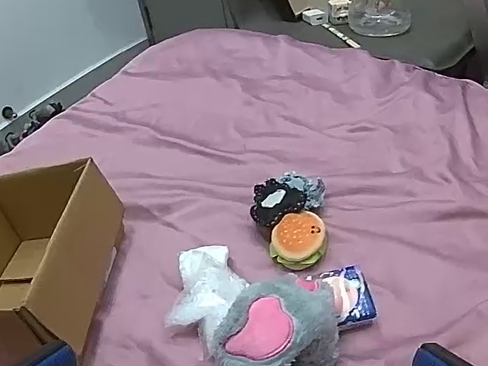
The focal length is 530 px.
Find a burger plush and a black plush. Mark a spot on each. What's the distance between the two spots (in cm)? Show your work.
Burger plush: at (298, 238), depth ≈ 46.8 cm
Black plush: at (280, 195), depth ≈ 50.2 cm
Difference across the image ≈ 4.1 cm
Depth difference = 50.2 - 46.8 = 3.4 cm
Distance = √(difference across the image² + depth difference²) = √(4.1² + 3.4²) = 5.3 cm
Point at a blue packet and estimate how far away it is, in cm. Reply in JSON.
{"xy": [350, 301], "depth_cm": 42.1}
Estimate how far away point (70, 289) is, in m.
0.43
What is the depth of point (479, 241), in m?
0.47
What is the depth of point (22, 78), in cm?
164.8
